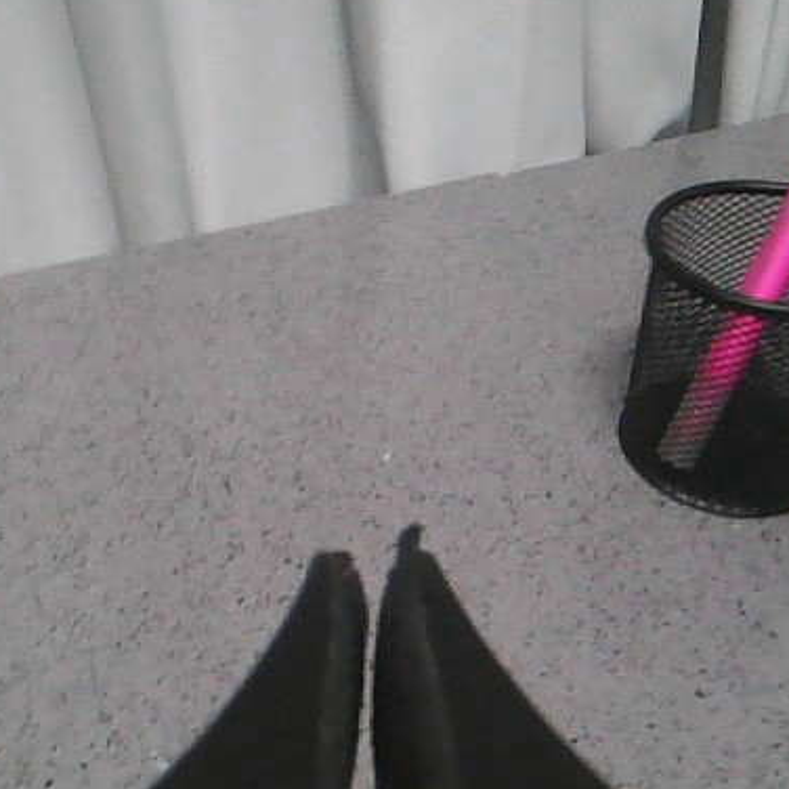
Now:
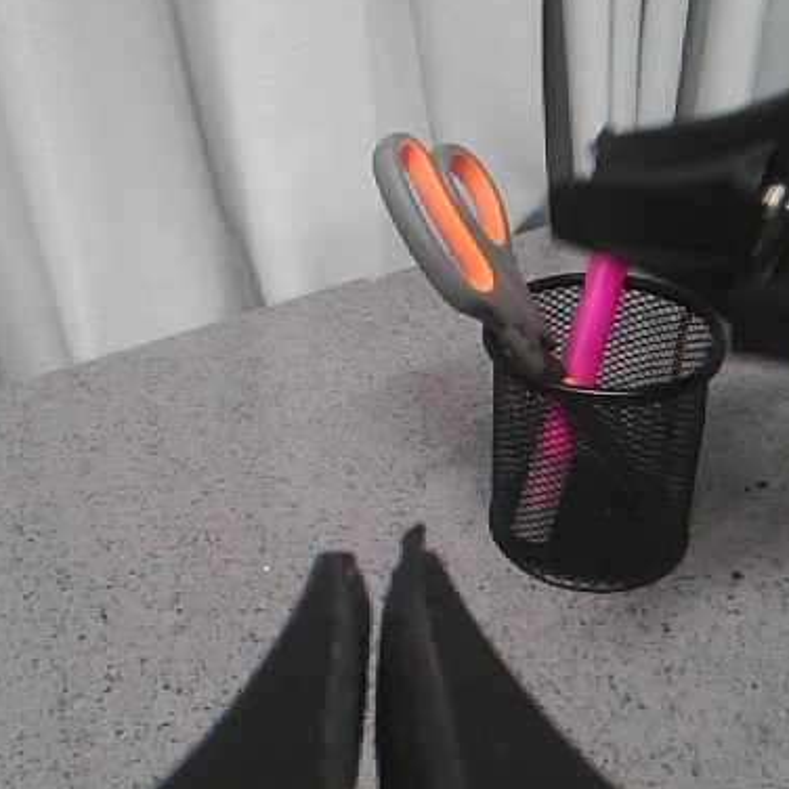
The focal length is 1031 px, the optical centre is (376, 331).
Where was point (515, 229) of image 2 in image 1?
[651, 137]
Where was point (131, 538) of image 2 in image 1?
[253, 412]
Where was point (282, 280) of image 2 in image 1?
[409, 165]
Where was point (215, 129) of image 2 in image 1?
[357, 0]
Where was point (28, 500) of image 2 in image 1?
[152, 365]
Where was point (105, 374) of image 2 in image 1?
[228, 247]
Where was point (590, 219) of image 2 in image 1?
moved
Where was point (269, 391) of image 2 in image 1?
[392, 279]
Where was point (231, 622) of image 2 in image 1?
[353, 505]
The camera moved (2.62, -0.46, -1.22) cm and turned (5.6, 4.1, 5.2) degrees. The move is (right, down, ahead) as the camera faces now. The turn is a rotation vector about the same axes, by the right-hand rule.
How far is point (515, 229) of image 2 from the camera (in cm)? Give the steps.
Match in image 1: (651, 137)
Lens distortion: small
Corrected for the turn = (651, 137) rotated by (-5.6, -4.1, -5.2) degrees = (556, 222)
Shift in x = 556 - 515 = 41 px
Pixels from centre = 556 - 376 = 180 px
Depth = (focal length × move right - pixels from centre × move ahead) / shift = (1031 × 2.62 - 180 × (-1.22)) / 41 = (2701.22 - (-219.6)) / 41 = 2920.82 / 41 = 71.2 cm
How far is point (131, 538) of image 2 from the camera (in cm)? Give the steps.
Match in image 1: (253, 412)
Lens distortion: small
Corrected for the turn = (253, 412) rotated by (-5.6, -4.1, -5.2) degrees = (188, 530)
Shift in x = 188 - 131 = 57 px
Pixels from centre = 188 - 376 = -188 px
Depth = (focal length × move right - pixels from centre × move ahead) / shift = (1031 × 2.62 - (-188) × (-1.22)) / 57 = (2701.22 - 229.36) / 57 = 2471.86 / 57 = 43.4 cm
